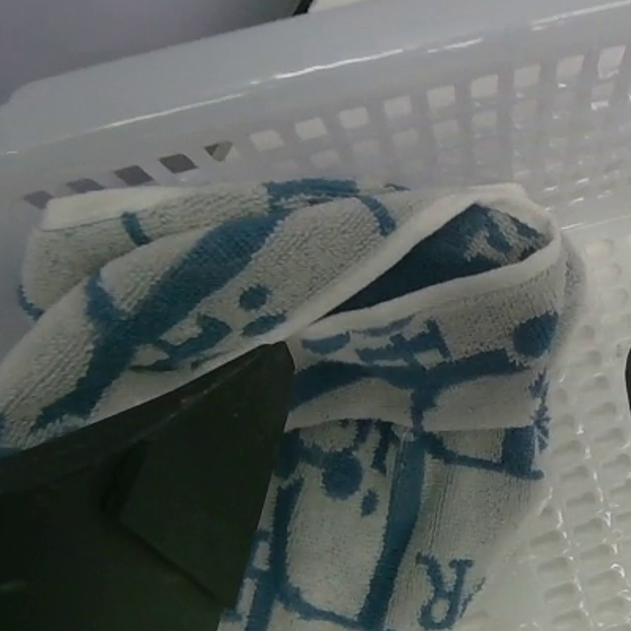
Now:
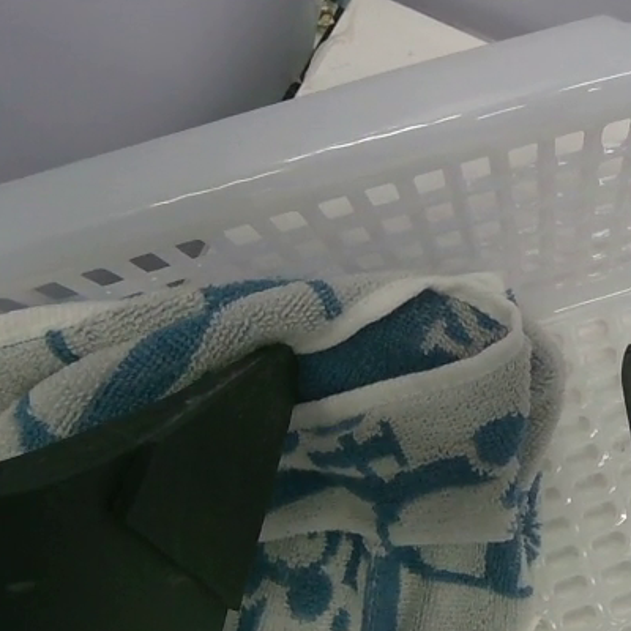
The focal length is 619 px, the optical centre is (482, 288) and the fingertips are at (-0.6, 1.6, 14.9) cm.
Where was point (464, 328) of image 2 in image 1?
[504, 236]
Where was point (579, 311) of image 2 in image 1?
[589, 230]
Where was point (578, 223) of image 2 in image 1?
[602, 139]
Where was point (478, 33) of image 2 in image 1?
out of view
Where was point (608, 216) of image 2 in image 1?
[629, 134]
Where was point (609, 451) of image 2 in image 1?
[611, 359]
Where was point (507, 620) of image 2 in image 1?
[521, 499]
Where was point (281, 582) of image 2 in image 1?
[317, 465]
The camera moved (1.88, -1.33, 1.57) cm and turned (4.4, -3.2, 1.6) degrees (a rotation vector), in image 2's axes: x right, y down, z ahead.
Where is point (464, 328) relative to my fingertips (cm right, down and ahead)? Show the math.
In image 1: (504, 236)
Lens distortion: small
With the camera's turn undone = (504, 236) rotated by (-4.4, 3.2, -1.6) degrees = (538, 282)
Parallax in x = 538 - 464 = 74 px
Pixels from centre = 538 - 482 = 56 px
Depth = (focal length * move right - pixels from centre * move ahead) / parallax = (619 * 1.88 - 56 * 1.57) / 74 = (1163.72 - 87.92) / 74 = 1075.8 / 74 = 14.5 cm
Right of the camera = (x - centre x) * depth / focal length = (464 - 482) * 14.5 / 619 = -0.4 cm
Down from the camera = (y - centre y) * depth / focal length = (328 - 288) * 14.5 / 619 = 0.9 cm
Offset = (right, down, depth) - fingertips = (-0.4, 0.9, 14.5) - (-0.6, 1.6, 14.9) = (0.2, -0.7, -0.4) cm
Between the fingers? yes
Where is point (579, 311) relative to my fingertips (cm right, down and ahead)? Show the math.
In image 1: (589, 230)
Lens distortion: small
With the camera's turn undone = (589, 230) rotated by (-4.4, 3.2, -1.6) degrees = (623, 274)
Parallax in x = 623 - 579 = 44 px
Pixels from centre = 623 - 482 = 141 px
Depth = (focal length * move right - pixels from centre * move ahead) / parallax = (619 * 1.88 - 141 * 1.57) / 44 = (1163.72 - 221.37) / 44 = 942.35 / 44 = 21.4 cm
Right of the camera = (x - centre x) * depth / focal length = (579 - 482) * 21.4 / 619 = 3.4 cm
Down from the camera = (y - centre y) * depth / focal length = (311 - 288) * 21.4 / 619 = 0.8 cm
Offset = (right, down, depth) - fingertips = (3.4, 0.8, 21.4) - (-0.6, 1.6, 14.9) = (4.0, -0.8, 6.5) cm
Between the fingers? no
